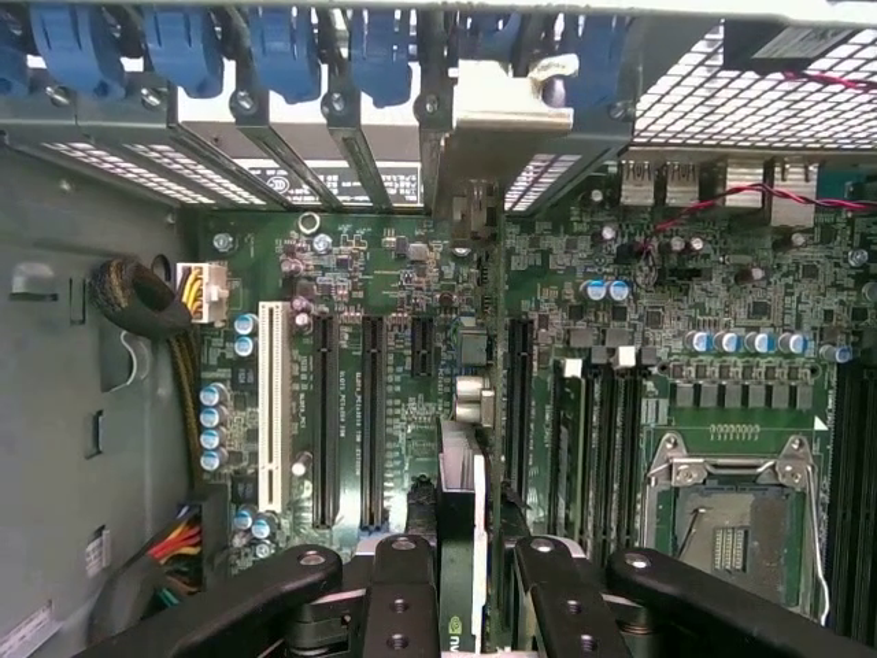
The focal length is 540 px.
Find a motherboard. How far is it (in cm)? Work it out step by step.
Pixel: (637, 359)
Endpoints: (202, 420), (835, 408)
Size in the image = √((835 − 202)² + (420 − 408)²) = 633 px
Physical size ≈ 27.1 cm
Depth = focal length × physical size / size in the image = 540 × 27.1 / 633 = 23.1 cm
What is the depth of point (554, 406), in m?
0.23
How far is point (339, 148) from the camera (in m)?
0.14
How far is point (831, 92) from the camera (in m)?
0.14
